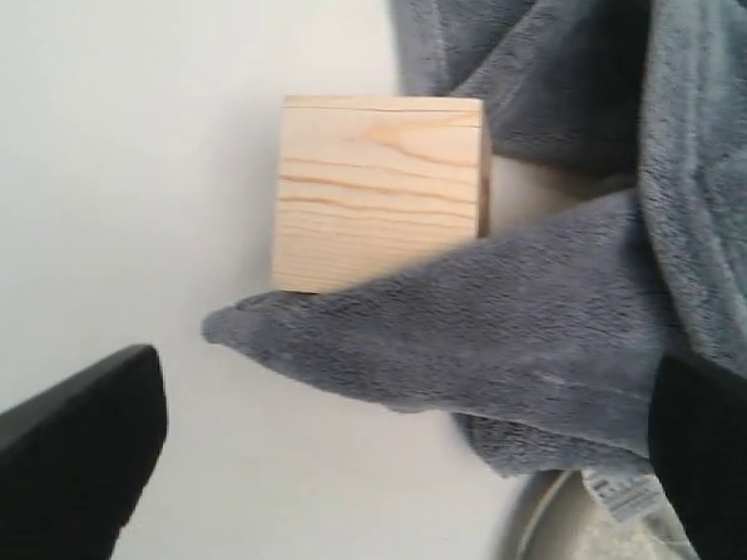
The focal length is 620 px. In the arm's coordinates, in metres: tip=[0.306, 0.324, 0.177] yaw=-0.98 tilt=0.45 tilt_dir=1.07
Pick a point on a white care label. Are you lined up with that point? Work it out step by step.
White care label: at (628, 497)
Where the gripper would land: (463, 355)
Offset right in the picture ~ 0.069 m
Offset up in the picture ~ -0.068 m
Picture right, in the arm's axes = (cos(yaw), sin(yaw)) = (cos(-0.98), sin(-0.98)) = (0.557, -0.830)
Picture up, in the arm's axes = (-sin(yaw), cos(yaw)) = (0.830, 0.557)
Move = offset right * picture right + offset up * picture up = 0.069 * (0.557, -0.830) + (-0.068) * (0.830, 0.557) = (-0.018, -0.095) m
Goal = tip + move = (0.306, 0.324) + (-0.018, -0.095) = (0.288, 0.229) m
Distance to move = sqrt((-0.018)**2 + (-0.095)**2) = 0.097 m
Lined up (within 0.02 m)? 0.097 >= 0.02, so no
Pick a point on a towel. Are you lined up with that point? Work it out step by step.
Towel: at (533, 332)
Where the gripper would land: (463, 355)
Offset right in the picture ~ 0.026 m
Offset up in the picture ~ 0.009 m
Picture right, in the arm's axes = (cos(yaw), sin(yaw)) = (cos(-0.98), sin(-0.98)) = (0.557, -0.830)
Picture up, in the arm's axes = (-sin(yaw), cos(yaw)) = (0.830, 0.557)
Move = offset right * picture right + offset up * picture up = 0.026 * (0.557, -0.830) + 0.009 * (0.830, 0.557) = (0.022, -0.017) m
Goal = tip + move = (0.306, 0.324) + (0.022, -0.017) = (0.328, 0.307) m
Distance to move = sqrt(0.022**2 + (-0.017)**2) = 0.028 m
Lined up (within 0.02 m)? 0.028 >= 0.02, so no
